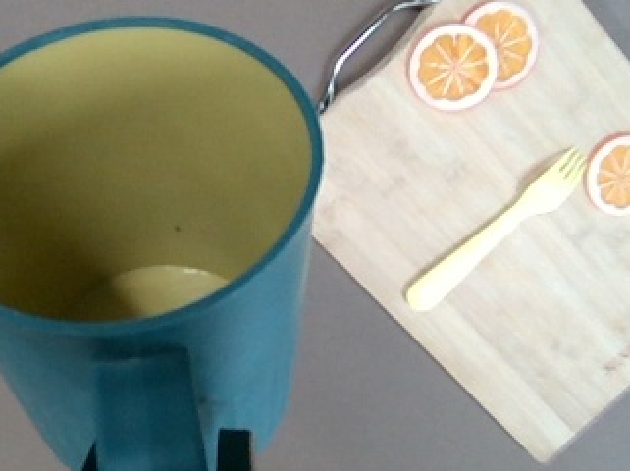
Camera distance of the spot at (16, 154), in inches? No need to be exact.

approx. 7 in

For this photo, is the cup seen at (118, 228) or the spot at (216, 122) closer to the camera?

the spot at (216, 122)

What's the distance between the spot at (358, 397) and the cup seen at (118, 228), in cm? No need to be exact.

approx. 41 cm

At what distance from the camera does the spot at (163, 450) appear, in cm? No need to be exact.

approx. 12 cm

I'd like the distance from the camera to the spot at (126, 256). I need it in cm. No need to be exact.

approx. 22 cm

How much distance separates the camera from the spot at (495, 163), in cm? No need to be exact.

approx. 55 cm

